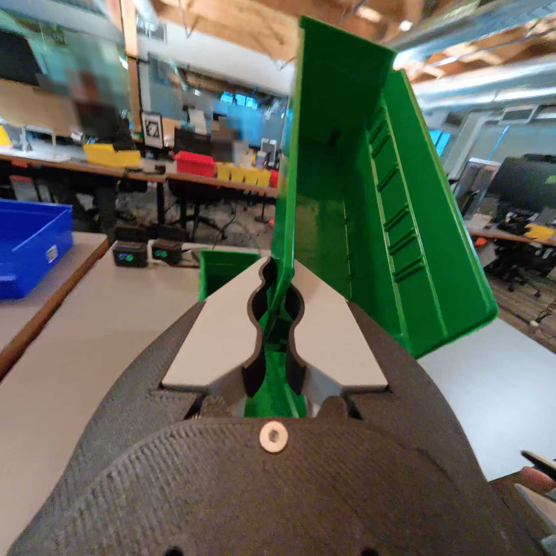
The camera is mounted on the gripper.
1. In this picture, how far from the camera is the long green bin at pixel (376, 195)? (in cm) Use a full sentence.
From the lens, the long green bin at pixel (376, 195) is about 22.2 cm away.
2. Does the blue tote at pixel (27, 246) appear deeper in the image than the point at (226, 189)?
nope
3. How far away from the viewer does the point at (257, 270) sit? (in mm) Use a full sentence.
The distance between the lens and the point at (257, 270) is 115 mm.
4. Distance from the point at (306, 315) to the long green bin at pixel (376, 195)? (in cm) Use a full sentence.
The direct distance between the long green bin at pixel (376, 195) and the point at (306, 315) works out to 18.3 cm.
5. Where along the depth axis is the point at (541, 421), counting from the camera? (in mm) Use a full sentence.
Seen from the camera, the point at (541, 421) lies at a depth of 449 mm.
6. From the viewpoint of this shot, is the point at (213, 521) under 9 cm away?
yep
